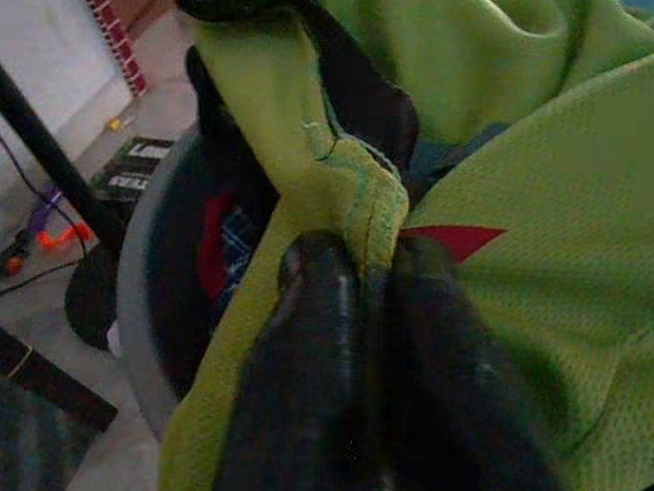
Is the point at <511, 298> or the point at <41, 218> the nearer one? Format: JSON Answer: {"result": "point at <511, 298>"}
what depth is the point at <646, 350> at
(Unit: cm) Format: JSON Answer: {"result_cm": 9.4}
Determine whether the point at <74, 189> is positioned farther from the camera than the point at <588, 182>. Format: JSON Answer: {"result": true}
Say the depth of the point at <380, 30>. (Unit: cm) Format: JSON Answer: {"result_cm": 15.5}
